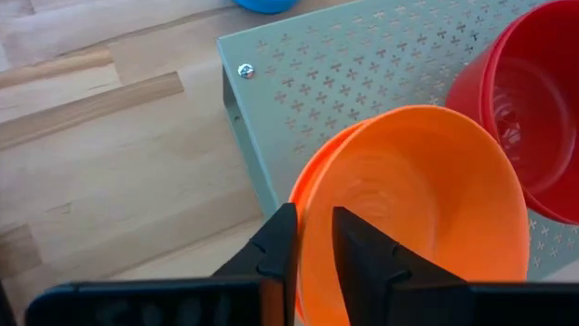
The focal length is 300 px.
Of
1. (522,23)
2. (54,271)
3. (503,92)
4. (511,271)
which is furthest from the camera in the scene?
(54,271)

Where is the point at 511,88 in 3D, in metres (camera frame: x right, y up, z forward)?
(0.147, 0.050, 0.197)

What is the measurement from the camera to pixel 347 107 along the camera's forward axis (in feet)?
0.611

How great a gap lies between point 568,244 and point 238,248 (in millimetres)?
265

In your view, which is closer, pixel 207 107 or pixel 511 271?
pixel 511 271

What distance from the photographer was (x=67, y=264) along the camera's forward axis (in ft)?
0.895

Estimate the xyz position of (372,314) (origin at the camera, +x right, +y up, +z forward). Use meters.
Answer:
(0.019, -0.035, 0.068)

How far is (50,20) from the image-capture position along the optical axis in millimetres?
285

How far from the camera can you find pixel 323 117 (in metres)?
0.183

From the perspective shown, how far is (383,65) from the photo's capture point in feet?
0.632

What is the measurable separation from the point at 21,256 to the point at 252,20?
12.33 inches

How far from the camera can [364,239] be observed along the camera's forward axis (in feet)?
0.255

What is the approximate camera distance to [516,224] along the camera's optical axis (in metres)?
0.135

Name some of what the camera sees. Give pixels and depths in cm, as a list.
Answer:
- orange bowl (419, 210): 15.4 cm

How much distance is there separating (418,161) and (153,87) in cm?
25.9

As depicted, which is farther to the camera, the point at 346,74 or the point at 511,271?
the point at 346,74

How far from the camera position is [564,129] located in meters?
0.200

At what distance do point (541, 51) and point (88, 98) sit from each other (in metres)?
0.363
